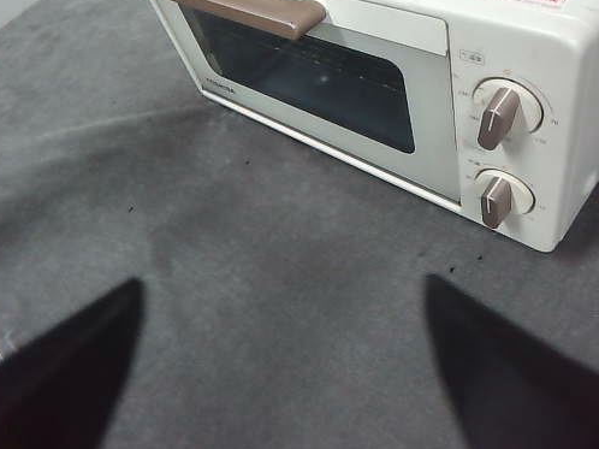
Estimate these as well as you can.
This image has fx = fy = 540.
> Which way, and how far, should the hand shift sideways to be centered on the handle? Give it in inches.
left: 0.1
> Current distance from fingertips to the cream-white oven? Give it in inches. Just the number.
9.1
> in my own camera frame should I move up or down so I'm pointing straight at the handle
up
